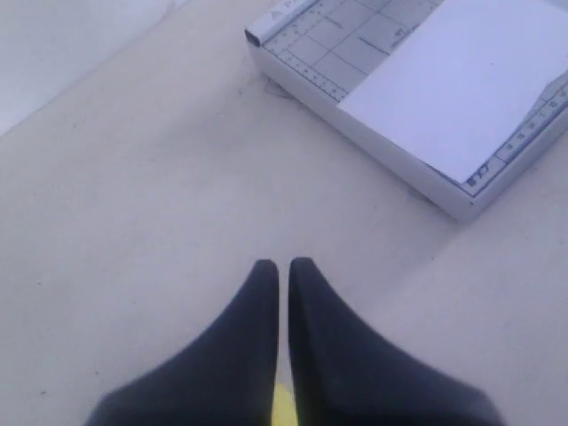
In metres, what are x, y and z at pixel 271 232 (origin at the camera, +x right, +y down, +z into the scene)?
(-0.005, 0.028, 0.307)

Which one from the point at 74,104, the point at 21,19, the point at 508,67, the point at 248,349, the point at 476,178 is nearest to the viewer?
the point at 248,349

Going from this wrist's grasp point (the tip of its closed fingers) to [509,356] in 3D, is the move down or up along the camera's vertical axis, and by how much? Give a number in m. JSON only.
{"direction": "down", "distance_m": 0.061}

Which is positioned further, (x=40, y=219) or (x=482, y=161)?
(x=40, y=219)

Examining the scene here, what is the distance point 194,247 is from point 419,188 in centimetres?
16.3

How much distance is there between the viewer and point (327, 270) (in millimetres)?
284

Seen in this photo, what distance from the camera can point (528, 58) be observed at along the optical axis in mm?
282

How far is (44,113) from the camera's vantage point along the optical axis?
1.401ft

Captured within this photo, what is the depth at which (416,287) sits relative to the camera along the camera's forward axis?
266 mm

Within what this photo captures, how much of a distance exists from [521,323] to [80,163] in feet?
1.170

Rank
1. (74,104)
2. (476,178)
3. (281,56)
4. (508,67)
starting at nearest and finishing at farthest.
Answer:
(476,178)
(508,67)
(281,56)
(74,104)

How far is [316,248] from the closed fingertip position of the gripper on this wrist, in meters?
0.174

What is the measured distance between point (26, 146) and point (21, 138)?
0.53 inches

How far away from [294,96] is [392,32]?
0.088 meters

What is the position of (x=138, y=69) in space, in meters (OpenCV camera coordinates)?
(-0.138, -0.123, 0.426)

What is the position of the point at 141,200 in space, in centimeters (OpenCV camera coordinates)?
(-11.0, 0.5, 34.7)

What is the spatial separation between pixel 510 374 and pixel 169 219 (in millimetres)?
245

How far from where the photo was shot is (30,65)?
406mm

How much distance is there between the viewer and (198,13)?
1.465ft

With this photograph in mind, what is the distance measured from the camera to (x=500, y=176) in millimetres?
252

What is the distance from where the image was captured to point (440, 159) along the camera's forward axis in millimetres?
260

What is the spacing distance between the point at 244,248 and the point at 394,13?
211 millimetres

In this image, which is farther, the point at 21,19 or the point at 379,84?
the point at 21,19

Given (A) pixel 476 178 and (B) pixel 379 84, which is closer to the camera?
(A) pixel 476 178

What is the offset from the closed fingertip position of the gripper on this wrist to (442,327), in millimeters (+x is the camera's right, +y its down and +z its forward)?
(97, 50, 131)

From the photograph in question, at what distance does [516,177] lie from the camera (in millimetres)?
280

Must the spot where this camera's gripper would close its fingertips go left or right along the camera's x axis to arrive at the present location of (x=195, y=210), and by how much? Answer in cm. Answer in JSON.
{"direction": "left", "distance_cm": 6.3}
